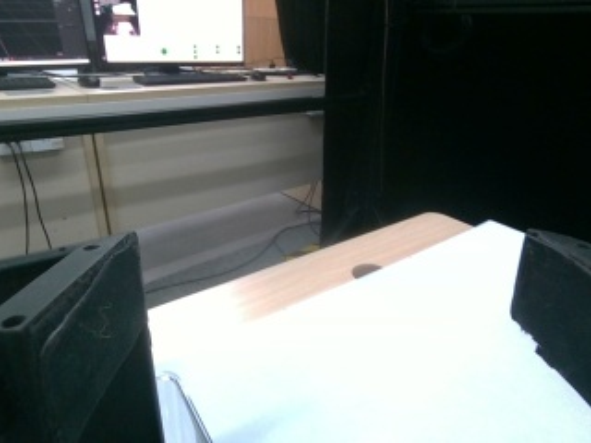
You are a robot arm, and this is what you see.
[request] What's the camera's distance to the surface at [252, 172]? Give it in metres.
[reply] Roughly 1.73 meters from the viewpoint.
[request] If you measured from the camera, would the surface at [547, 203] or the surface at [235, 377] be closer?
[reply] The surface at [235, 377] is closest.
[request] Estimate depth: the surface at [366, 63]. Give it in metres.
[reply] Approximately 1.37 meters.
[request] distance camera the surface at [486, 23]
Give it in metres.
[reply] Looks like 1.18 meters.
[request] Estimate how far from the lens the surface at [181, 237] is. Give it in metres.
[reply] That's 1.94 meters.
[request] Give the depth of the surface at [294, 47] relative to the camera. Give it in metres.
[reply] 2.08 meters, roughly.
